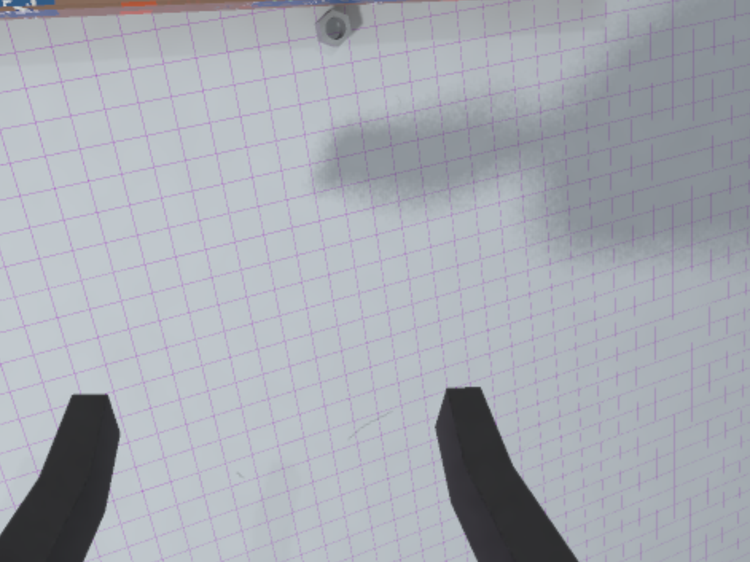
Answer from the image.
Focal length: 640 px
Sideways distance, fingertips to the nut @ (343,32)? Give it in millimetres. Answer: right 22 mm
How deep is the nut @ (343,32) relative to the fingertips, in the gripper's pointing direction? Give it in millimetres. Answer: 115 mm
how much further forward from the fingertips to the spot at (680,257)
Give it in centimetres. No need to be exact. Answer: 11 cm
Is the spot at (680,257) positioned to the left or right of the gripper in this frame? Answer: right
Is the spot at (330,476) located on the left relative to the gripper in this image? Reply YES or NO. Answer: NO
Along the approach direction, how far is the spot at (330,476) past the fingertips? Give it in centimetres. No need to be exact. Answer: 4 cm
